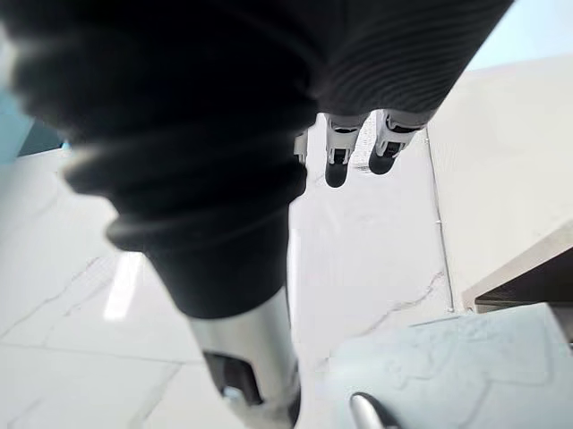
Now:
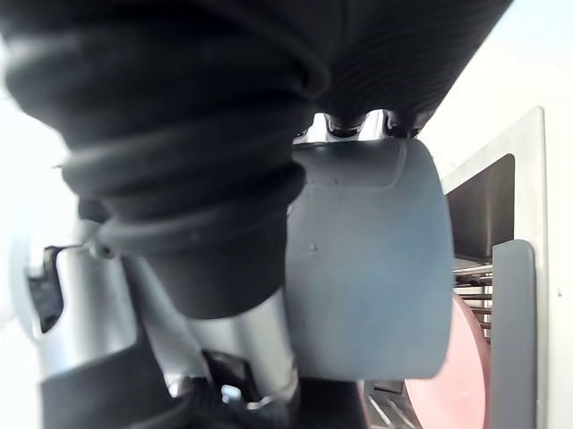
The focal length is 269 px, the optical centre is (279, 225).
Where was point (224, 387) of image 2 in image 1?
moved
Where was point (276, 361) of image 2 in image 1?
moved
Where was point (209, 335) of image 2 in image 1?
moved
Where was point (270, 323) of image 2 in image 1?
moved
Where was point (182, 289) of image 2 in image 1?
on the gripper
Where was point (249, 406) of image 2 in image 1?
moved
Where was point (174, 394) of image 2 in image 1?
out of view
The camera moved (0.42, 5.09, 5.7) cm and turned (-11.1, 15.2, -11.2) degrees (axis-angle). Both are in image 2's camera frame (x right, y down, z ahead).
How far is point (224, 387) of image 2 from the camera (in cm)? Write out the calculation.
Same point in image 1: it moved, so can't triangulate
Depth by eye: about 8.2 cm
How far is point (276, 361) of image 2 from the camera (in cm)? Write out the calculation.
Same point in image 1: it moved, so can't triangulate
Depth by eye: about 8.1 cm
